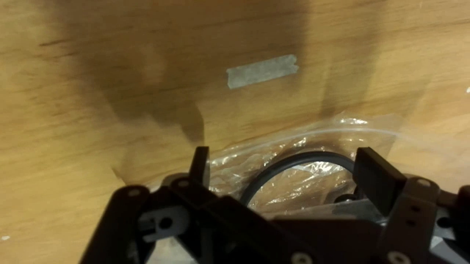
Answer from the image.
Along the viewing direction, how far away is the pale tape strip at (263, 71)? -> 14.8 centimetres.
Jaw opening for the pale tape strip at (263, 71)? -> 1.2 centimetres.
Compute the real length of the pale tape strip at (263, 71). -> 3.9 centimetres.
